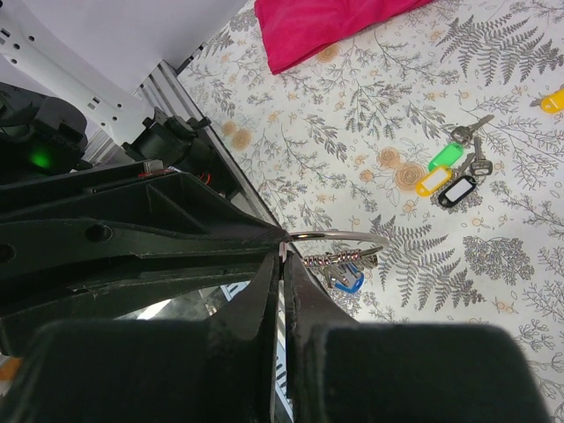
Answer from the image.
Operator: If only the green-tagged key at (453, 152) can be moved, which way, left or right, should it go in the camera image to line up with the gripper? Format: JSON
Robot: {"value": "left"}
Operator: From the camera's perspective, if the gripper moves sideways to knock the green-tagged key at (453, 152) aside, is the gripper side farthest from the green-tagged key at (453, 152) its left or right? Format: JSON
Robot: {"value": "left"}
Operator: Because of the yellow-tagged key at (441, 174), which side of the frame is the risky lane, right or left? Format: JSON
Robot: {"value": "right"}
